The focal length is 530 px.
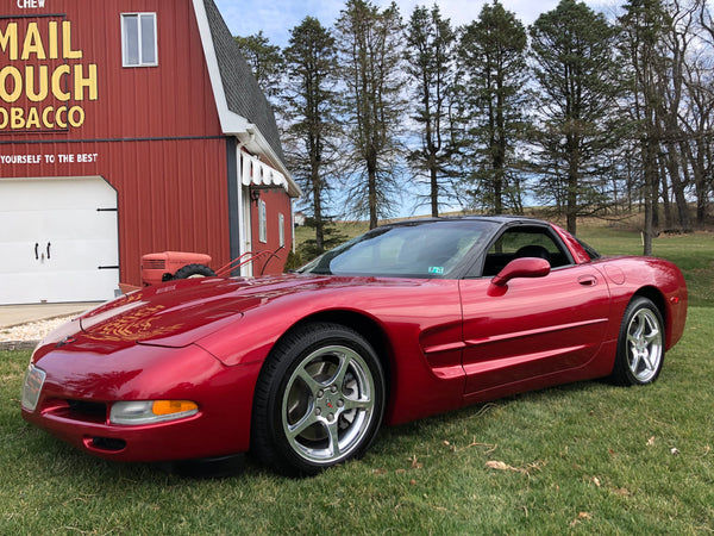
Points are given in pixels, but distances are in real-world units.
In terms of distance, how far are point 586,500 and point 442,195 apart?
85.1ft

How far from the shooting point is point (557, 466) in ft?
7.68

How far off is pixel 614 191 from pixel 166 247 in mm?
20160

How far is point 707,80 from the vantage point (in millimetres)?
22859

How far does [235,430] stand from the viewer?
208 cm

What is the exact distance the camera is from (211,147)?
30.9 ft

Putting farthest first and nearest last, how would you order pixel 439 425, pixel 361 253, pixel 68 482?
pixel 361 253
pixel 439 425
pixel 68 482

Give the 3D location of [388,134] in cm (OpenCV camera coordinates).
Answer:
(154, -653, 2566)

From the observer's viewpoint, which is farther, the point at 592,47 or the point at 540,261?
the point at 592,47

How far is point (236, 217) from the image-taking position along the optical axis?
939cm

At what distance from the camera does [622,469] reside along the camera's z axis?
90.4 inches

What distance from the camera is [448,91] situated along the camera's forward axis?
90.9 feet

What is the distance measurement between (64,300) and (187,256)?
3957 millimetres

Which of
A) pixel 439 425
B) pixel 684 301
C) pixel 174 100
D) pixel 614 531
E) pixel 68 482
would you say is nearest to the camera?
pixel 614 531

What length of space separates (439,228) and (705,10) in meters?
29.0

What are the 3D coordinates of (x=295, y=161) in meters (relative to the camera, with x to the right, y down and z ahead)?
(-3.23, -5.62, 27.73)

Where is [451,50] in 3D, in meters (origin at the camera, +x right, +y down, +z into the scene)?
(5.05, -11.59, 28.06)

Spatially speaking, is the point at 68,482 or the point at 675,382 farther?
the point at 675,382

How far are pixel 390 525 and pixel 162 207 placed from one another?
871cm

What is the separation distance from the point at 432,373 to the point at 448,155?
26.0 meters

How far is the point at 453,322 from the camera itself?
8.82 ft

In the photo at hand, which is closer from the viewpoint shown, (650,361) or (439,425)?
(439,425)

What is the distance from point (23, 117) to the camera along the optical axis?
9531mm
